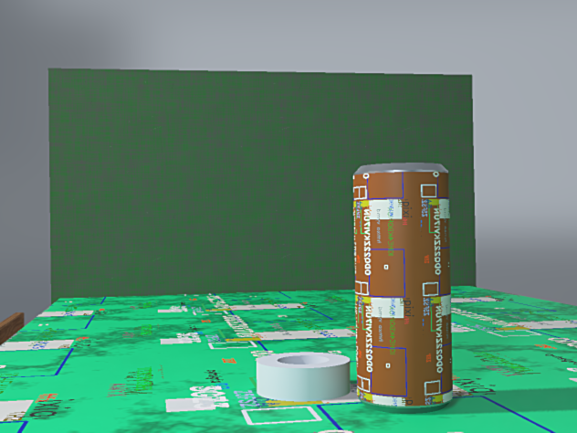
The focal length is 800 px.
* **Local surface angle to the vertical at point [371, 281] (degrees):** 0°
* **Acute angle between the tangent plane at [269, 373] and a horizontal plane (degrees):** 90°
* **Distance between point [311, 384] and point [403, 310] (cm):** 7.7 centimetres
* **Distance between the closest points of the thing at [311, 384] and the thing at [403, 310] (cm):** 1.4 centimetres
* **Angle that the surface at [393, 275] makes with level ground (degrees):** 90°
